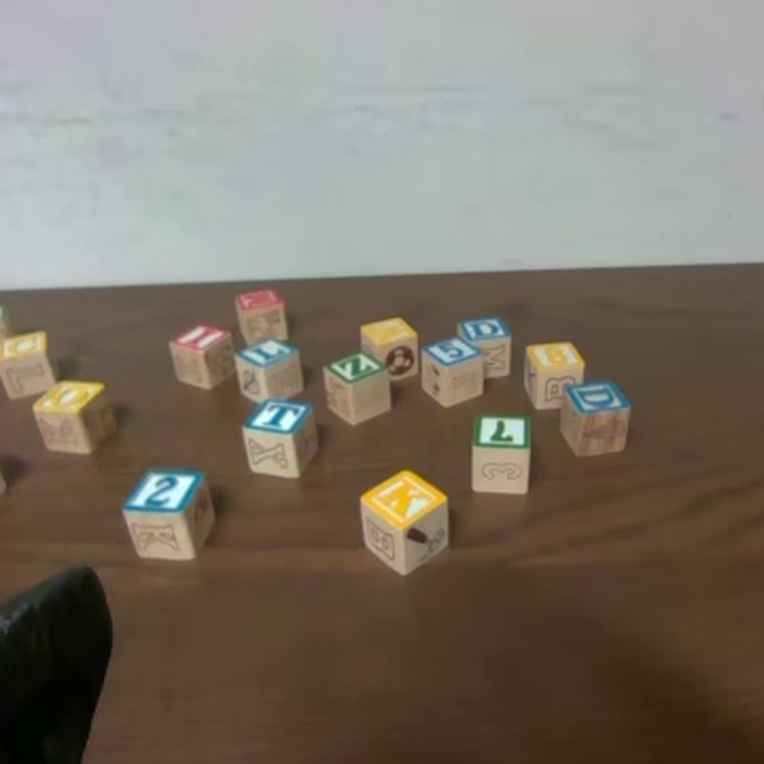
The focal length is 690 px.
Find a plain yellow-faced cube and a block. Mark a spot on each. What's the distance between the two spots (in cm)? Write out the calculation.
Plain yellow-faced cube: pixel (77, 421), depth ~ 38.6 cm
Block: pixel (406, 501), depth ~ 31.6 cm
Offset across the image ~ 19.3 cm
Depth offset = 38.6 - 31.6 = 7.0 cm
Total distance = sqrt(offset across the image**2 + depth offset**2) = sqrt(19.3**2 + 7.0**2) = 20.5 cm
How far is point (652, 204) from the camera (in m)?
0.61
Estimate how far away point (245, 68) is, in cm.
52.6
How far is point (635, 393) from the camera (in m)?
0.45
